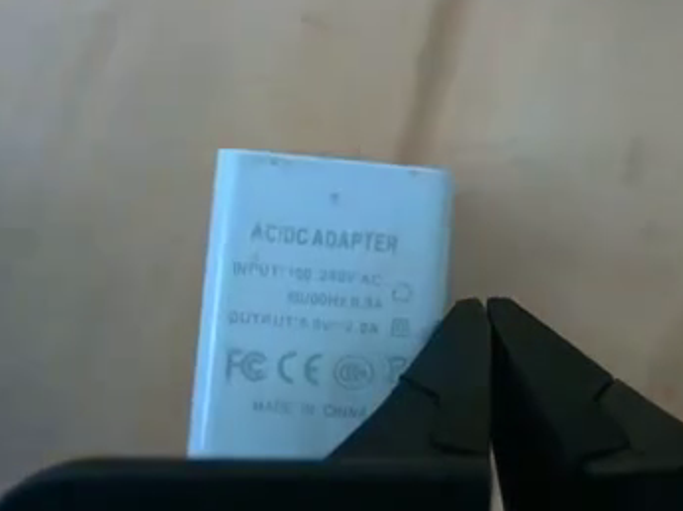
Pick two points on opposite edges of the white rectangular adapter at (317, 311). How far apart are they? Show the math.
True size ≈ 3.4 cm
Edge pixels: (203, 301), (435, 323)
Apparent size = sqrt((435 - 203)^2 + (323 - 301)^2) = 233 px
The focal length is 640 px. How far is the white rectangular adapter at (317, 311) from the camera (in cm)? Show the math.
Distance = focal length * true size / apparent size = 640 * 3.4 / 233 = 9.3 cm
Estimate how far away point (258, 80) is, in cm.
11.1
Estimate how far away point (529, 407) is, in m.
0.073
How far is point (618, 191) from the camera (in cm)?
11.9
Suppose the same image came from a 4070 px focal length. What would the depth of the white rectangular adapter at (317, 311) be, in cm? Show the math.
Distance = focal length * true size / apparent size = 4070 * 3.4 / 233 = 59.4 cm
